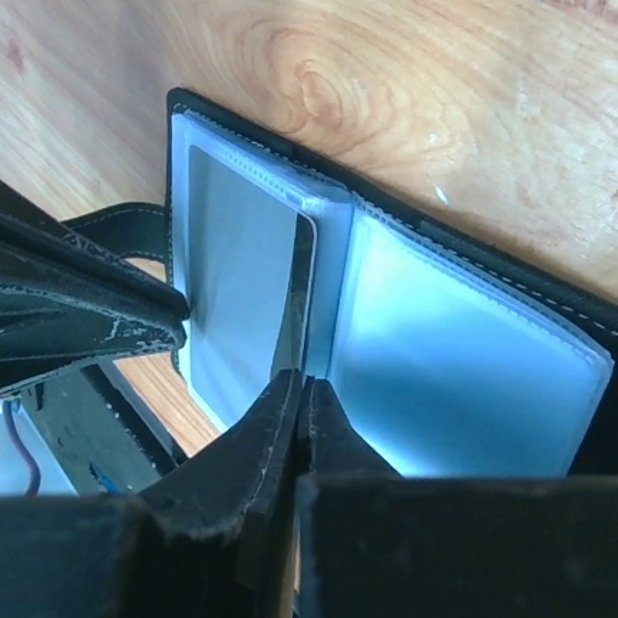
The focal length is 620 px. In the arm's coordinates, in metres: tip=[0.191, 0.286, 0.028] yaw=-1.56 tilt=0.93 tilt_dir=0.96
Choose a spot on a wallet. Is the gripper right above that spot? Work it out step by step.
Wallet: pixel (501, 376)
Going straight down, the gripper lands at: (348, 366)
Error right in the picture ≈ 0.049 m
Error up in the picture ≈ 0.018 m
Picture right, in the arm's axes = (cos(yaw), sin(yaw)) = (cos(-1.56), sin(-1.56)) = (0.011, -1.000)
Picture up, in the arm's axes = (-sin(yaw), cos(yaw)) = (1.000, 0.011)
Move = error right × picture right + error up × picture up = 0.049 × (0.011, -1.000) + 0.018 × (1.000, 0.011) = (0.019, -0.049) m
Goal = tip + move = (0.191, 0.286) + (0.019, -0.049) = (0.210, 0.237) m
Distance to move = √(0.019² + (-0.049)²) = 0.053 m
Lined up (within 0.02 m)? 0.053 ≥ 0.02, so no
